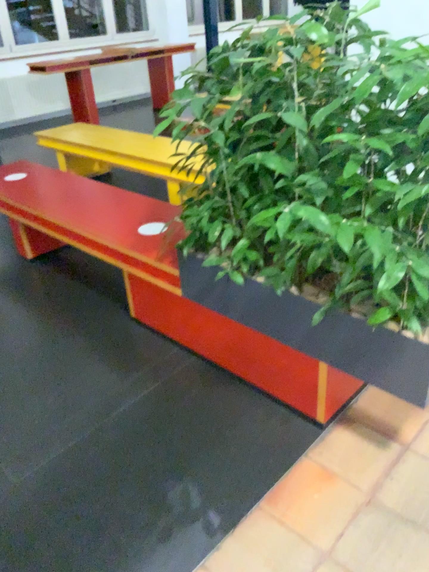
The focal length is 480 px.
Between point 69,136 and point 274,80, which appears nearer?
point 274,80

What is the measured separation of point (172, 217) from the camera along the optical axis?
233cm

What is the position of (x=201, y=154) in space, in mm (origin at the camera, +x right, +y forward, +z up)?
(-45, 1744, 455)

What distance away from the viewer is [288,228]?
1.19 meters

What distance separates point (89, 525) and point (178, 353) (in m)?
0.85

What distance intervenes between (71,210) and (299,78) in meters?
1.62

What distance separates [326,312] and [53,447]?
3.55 ft

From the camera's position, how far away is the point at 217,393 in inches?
75.9

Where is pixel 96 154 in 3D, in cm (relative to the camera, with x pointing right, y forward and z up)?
(-94, 385, 100)

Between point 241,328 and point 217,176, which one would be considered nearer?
point 217,176

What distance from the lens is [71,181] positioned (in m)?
3.09

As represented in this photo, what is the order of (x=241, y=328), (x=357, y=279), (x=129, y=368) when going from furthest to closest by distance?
(x=129, y=368) > (x=241, y=328) > (x=357, y=279)

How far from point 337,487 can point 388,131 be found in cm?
107

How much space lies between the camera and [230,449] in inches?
66.3

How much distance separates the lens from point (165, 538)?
4.61ft

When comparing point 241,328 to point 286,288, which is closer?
point 286,288

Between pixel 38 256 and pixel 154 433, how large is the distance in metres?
1.81

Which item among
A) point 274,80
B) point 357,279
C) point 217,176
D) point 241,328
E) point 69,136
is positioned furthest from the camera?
point 69,136

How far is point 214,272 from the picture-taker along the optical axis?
5.75 ft

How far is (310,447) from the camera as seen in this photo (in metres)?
1.67

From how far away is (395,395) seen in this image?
4.59ft

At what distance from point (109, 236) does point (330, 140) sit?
53.0 inches

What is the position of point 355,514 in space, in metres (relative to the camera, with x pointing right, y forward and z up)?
(0.42, 1.44, -0.70)
